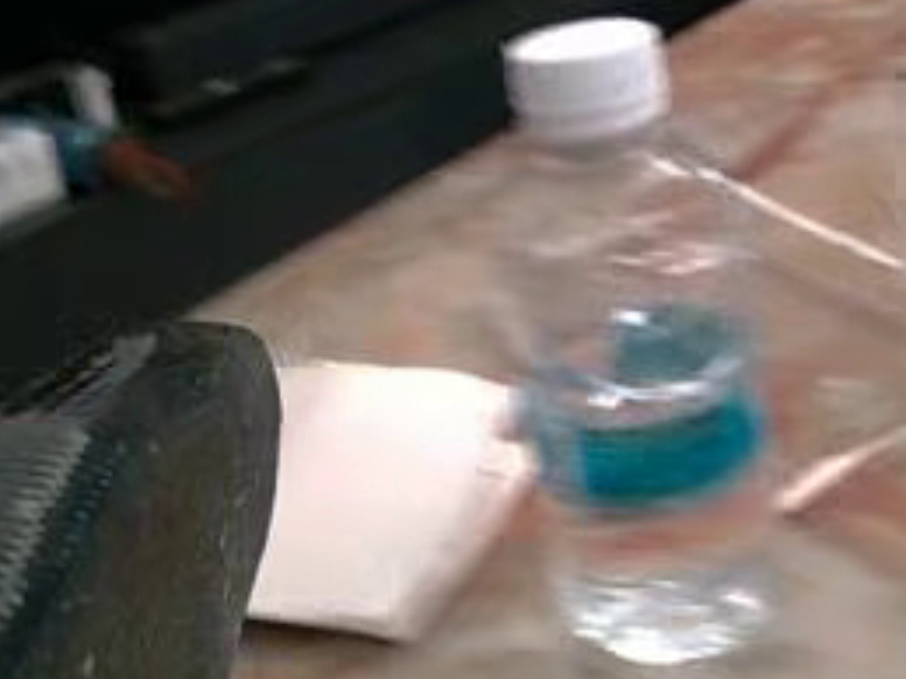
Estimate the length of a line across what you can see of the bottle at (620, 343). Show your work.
True span ~ 4.6 cm
Endpoints: (526, 355), (748, 328)
Span in pixels = sqrt((748 - 526)**2 + (355 - 328)**2) = 224 px
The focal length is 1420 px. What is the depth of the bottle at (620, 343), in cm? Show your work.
Depth = focal length * true span / span in pixels = 1420 * 4.6 / 224 = 29.2 cm
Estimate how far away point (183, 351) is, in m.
0.090
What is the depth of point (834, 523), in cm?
33.2
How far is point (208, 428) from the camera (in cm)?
8.6
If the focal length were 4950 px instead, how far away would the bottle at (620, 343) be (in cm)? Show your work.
Depth = focal length * true span / span in pixels = 4950 * 4.6 / 224 = 101.7 cm
